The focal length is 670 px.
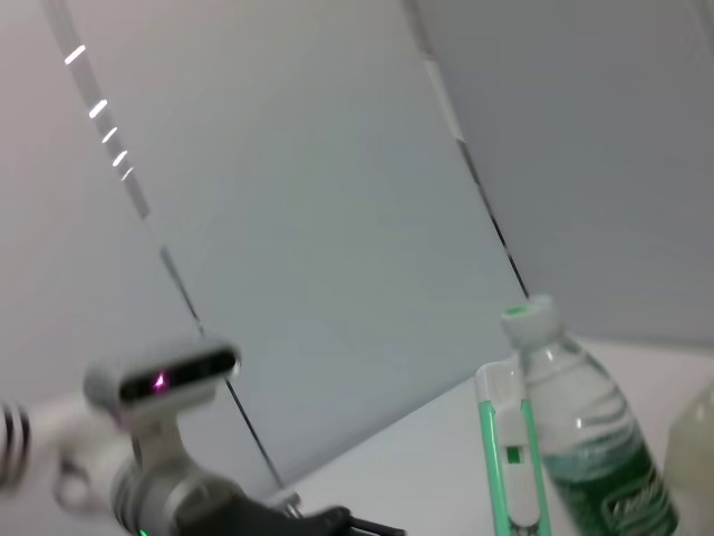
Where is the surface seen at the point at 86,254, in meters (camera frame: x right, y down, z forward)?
(-0.323, -0.018, 0.791)

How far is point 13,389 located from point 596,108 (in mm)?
693

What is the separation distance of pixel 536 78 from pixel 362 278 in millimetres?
320

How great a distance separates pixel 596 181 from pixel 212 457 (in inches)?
21.43

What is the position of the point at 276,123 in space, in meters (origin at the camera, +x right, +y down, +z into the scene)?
(-0.110, -0.181, 0.841)

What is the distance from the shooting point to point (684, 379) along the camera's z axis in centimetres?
62.2

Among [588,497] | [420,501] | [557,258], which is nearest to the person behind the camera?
[588,497]

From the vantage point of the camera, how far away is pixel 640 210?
659mm

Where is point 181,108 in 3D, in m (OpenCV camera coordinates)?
(-0.220, -0.192, 0.815)

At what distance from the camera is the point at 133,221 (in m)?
0.80

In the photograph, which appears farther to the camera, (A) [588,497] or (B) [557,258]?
(B) [557,258]

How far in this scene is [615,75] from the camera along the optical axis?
24.13 inches

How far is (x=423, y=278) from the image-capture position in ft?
2.91

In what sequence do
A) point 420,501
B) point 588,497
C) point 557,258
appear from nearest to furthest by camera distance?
1. point 588,497
2. point 420,501
3. point 557,258

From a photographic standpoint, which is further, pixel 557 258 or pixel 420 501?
pixel 557 258

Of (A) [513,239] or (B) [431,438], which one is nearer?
(B) [431,438]

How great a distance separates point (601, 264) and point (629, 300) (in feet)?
0.16

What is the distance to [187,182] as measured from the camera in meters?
0.82

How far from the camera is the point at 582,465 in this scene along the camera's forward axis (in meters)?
0.37

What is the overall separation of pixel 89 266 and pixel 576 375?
23.86 inches

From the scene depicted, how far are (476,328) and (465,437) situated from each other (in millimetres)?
214

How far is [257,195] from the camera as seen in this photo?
83.6cm

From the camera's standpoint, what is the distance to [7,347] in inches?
30.32
